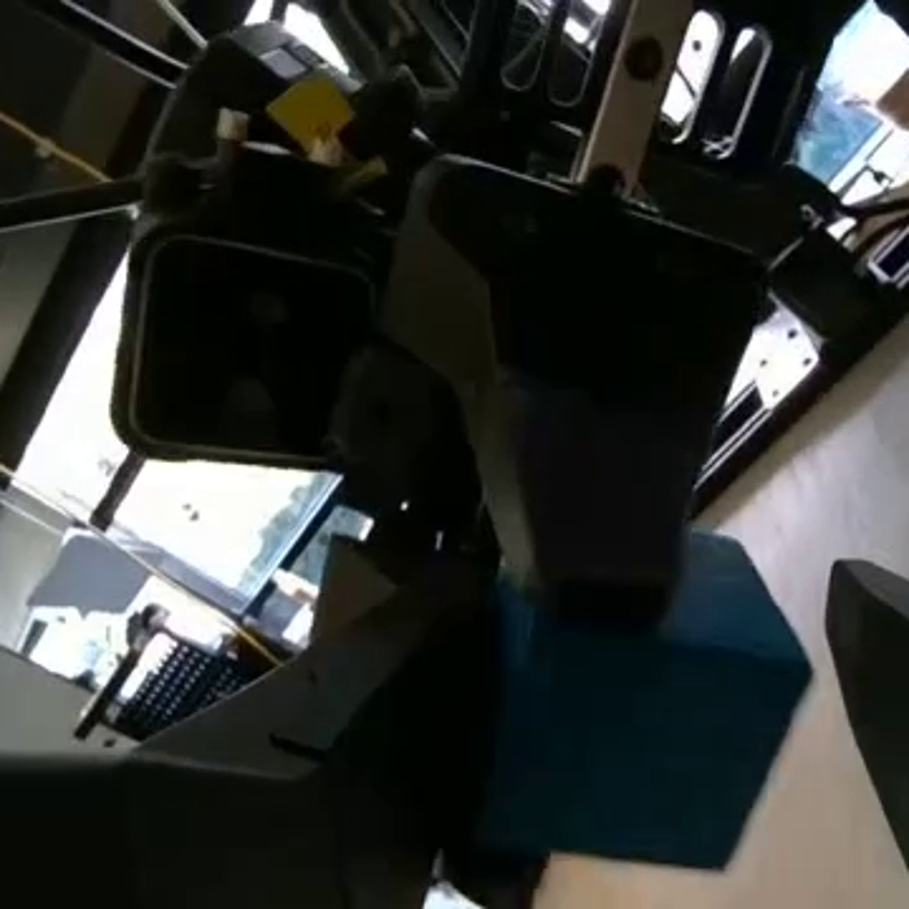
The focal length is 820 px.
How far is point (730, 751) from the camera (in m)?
0.086
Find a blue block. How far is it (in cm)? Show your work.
Position in the image: (642, 715)
Edge pixels: (505, 683), (794, 711)
Size in pixels = √((794 − 505)² + (711 − 683)²) = 290 px
Real size ≈ 3.1 cm
Depth = focal length × real size / size in pixels = 820 × 3.1 / 290 = 8.8 cm
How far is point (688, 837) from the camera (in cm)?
8.9
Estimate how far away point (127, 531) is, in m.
3.496
